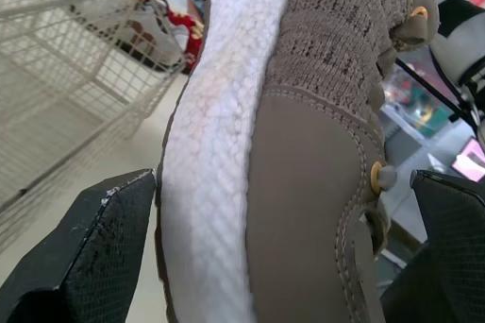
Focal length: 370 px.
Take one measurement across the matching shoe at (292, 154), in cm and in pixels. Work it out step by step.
Real size: about 6.4 cm
Edge pixels: (165, 142), (384, 164)
Size in pixels = sqrt((384 - 165)^2 + (164 - 142)^2) = 220 px
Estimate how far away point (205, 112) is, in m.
0.096
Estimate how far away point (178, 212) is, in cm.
9.0
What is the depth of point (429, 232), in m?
0.093
